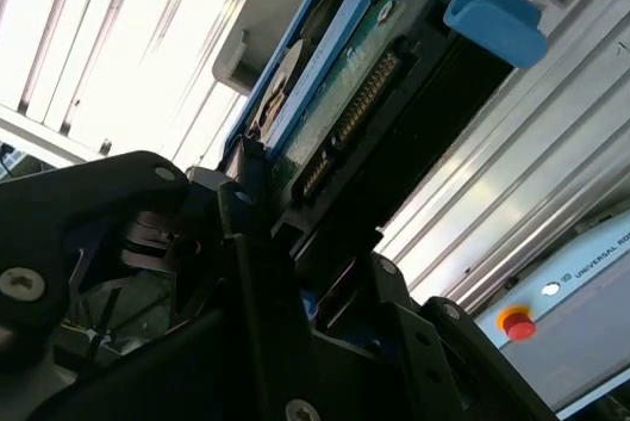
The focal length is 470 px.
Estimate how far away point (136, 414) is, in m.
0.062
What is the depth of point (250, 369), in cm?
7.0
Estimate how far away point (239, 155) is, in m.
0.149
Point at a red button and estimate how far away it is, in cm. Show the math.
Position in the image: (518, 327)
Opposite edges: (510, 314), (527, 338)
Apparent size = sqrt((527 - 510)^2 + (338 - 314)^2) = 29 px
Actual size ≈ 3.0 cm
Depth = focal length * actual size / apparent size = 470 * 3.0 / 29 = 48.6 cm
